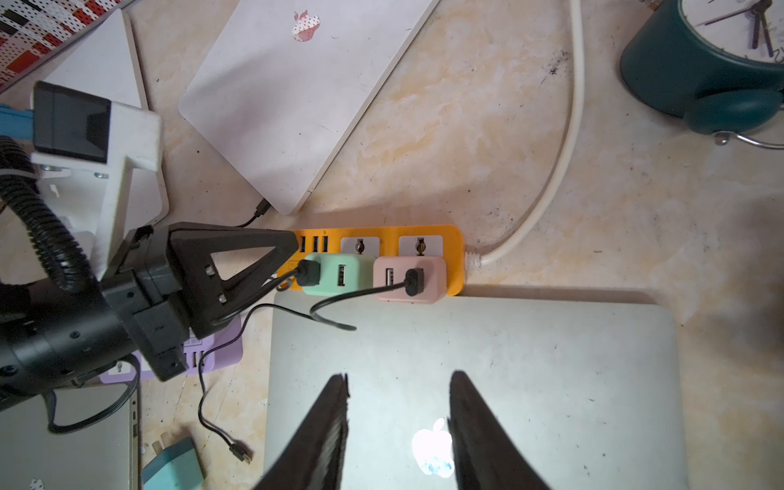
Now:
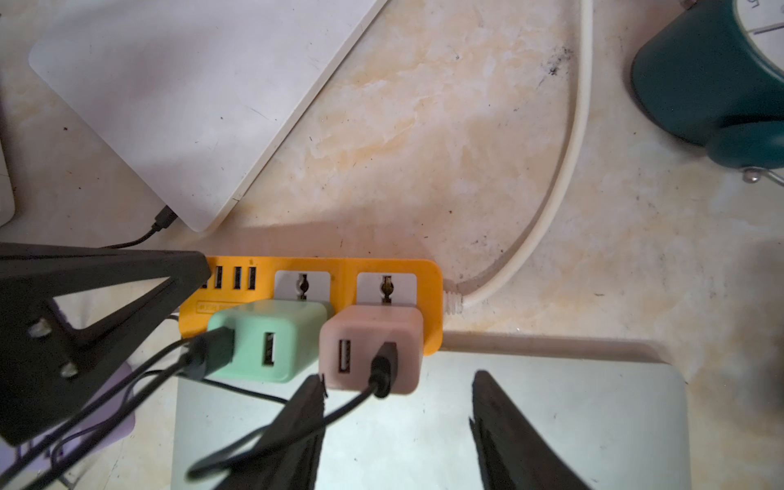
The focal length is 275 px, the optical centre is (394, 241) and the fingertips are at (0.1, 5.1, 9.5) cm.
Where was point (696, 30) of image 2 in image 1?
[658, 27]
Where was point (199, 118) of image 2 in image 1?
[285, 135]
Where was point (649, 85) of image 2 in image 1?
[635, 73]
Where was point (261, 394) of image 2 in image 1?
[333, 322]
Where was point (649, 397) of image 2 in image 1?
[641, 333]
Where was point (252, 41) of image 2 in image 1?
[320, 77]
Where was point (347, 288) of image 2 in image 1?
[391, 247]
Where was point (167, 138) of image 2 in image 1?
[264, 151]
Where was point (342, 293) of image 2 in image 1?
[388, 250]
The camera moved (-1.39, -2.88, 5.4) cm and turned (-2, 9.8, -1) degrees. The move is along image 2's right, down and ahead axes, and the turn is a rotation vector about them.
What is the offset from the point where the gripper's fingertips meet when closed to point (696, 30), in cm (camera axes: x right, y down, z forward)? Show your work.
In image 1: (658, 27)
Lens distortion: small
With the camera's turn undone = (658, 27) rotated by (2, -9.8, 1) degrees = (588, 45)
Shift in x = 588 - 696 = -108 px
Pixels from centre = 588 - 394 = 194 px
Depth = (focal length · move right - pixels from centre · move ahead) / shift = (275 · (-1.39) - 194 · 5.4) / (-108) = (-382.25 - 1047.6) / (-108) = -1429.85 / (-108) = 13.2 cm
Right of the camera ≈ 14.6 cm
Down from the camera ≈ -9.5 cm
From the fingertips = (right, down, depth) - fingertips = (14.6, -9.5, 13.2) - (0.1, 5.1, 9.5) = (14.5, -14.6, 3.7) cm
If I closed now, would that point be between the fingertips? no
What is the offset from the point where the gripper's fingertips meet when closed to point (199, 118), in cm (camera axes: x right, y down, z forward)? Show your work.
In image 1: (285, 135)
Lens distortion: small
With the camera's turn undone = (285, 135) rotated by (2, -9.8, 1) degrees = (226, 111)
Shift in x = 226 - 199 = 27 px
Pixels from centre = 226 - 394 = -168 px
Depth = (focal length · move right - pixels from centre · move ahead) / shift = (275 · (-1.39) - (-168) · 5.4) / 27 = (-382.25 - (-907.2)) / 27 = 524.95 / 27 = 19.4 cm
Right of the camera ≈ -13.8 cm
Down from the camera ≈ -8.1 cm
From the fingertips = (right, down, depth) - fingertips = (-13.8, -8.1, 19.4) - (0.1, 5.1, 9.5) = (-13.9, -13.2, 9.9) cm
If I closed now, would that point be between the fingertips? no
